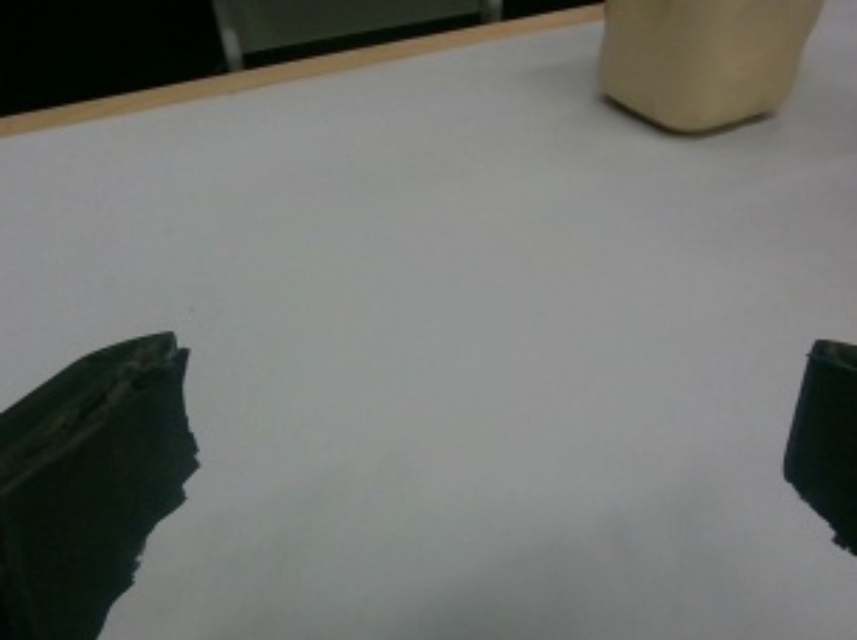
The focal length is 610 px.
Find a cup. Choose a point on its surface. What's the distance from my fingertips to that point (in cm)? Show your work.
Where the fingertips would meet: pixel (482, 378), depth ≈ 11.4 cm
Cup: pixel (703, 65), depth ≈ 28.4 cm
Ahead = object depth - fingertip depth = 28.4 - 11.4 = 17.0 cm
Right of the fingertips ≈ 11.8 cm
Down from the fingertips ≈ -13.5 cm
Distance = √(ahead² + right² + down²) = √(17.0² + 11.8² + (-13.5)²) = 24.7 cm
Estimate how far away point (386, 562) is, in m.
0.151
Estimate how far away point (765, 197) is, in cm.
26.8
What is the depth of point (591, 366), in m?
0.197
